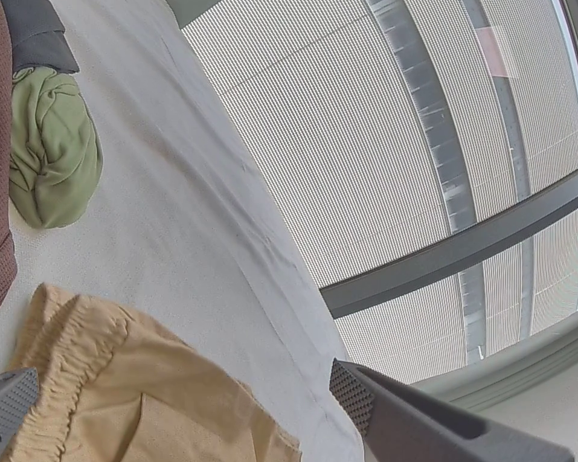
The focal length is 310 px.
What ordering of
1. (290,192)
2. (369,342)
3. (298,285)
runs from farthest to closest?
(369,342), (290,192), (298,285)

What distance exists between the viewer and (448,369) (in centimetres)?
177.5

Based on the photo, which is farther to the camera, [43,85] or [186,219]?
[186,219]

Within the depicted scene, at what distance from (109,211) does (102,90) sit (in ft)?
0.53

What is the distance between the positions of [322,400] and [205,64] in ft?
3.79

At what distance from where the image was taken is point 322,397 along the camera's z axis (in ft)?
2.54

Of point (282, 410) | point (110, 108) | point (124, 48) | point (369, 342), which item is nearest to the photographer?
point (110, 108)

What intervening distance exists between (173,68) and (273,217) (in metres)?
0.54

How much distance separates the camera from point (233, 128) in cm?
93.7

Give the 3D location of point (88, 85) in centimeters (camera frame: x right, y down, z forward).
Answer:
(-21.0, -16.4, 27.3)

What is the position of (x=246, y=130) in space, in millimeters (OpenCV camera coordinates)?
(-155, -393, 1198)

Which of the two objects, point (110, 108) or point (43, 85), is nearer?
point (43, 85)

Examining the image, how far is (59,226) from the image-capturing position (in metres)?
0.18

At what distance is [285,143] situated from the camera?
1.24 metres

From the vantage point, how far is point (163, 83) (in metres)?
0.50

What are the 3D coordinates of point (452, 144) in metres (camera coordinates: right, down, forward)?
(0.700, -0.345, 1.303)

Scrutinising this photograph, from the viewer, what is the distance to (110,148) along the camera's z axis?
0.28m

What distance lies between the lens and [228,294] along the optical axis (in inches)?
17.32

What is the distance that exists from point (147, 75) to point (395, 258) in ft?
4.57

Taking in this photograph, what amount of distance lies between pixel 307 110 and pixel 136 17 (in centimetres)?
77.6

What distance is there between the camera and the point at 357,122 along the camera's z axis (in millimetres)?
1226

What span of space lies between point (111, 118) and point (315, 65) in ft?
3.23

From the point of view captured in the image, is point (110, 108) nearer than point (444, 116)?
Yes
